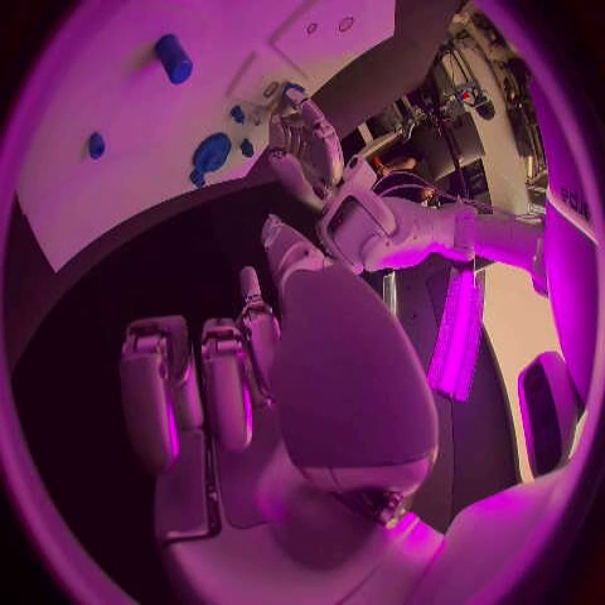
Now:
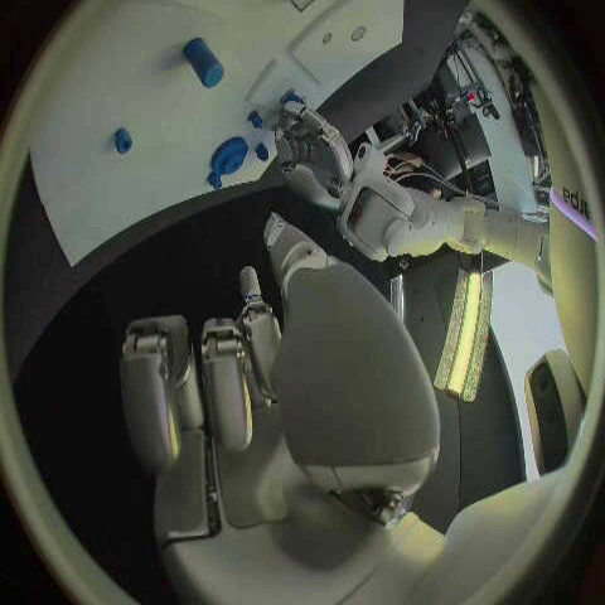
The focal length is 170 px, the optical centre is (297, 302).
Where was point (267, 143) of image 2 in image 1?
[252, 138]
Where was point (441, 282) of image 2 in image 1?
[434, 280]
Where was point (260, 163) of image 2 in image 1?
[245, 159]
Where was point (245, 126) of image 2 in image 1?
[226, 122]
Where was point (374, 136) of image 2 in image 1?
[367, 133]
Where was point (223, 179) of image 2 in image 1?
[207, 177]
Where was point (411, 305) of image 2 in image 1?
[404, 302]
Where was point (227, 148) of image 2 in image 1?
[209, 145]
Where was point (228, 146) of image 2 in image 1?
[210, 143]
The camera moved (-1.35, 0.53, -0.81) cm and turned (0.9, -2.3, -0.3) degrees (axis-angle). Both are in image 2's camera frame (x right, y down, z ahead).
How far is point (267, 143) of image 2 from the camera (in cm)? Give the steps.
Match in image 1: (252, 138)
Lens distortion: too large to triangulate
Depth by eye ≈ 25.8 cm
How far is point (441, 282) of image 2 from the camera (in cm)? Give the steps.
Match in image 1: (434, 280)
Lens distortion: too large to triangulate
Depth by eye ≈ 175.7 cm
